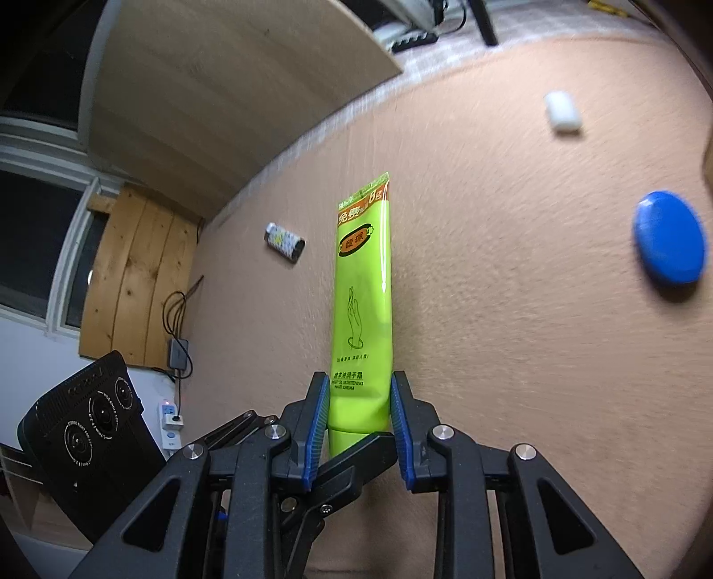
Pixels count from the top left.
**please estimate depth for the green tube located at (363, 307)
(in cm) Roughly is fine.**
Maybe 12 centimetres.

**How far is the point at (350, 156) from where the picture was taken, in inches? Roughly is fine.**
It's roughly 10 inches from the lens.

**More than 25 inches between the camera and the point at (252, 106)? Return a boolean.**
False

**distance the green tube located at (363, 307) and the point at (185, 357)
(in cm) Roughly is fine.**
Estimated: 54 centimetres.

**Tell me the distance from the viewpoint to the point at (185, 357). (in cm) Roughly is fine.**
Close to 50 centimetres.

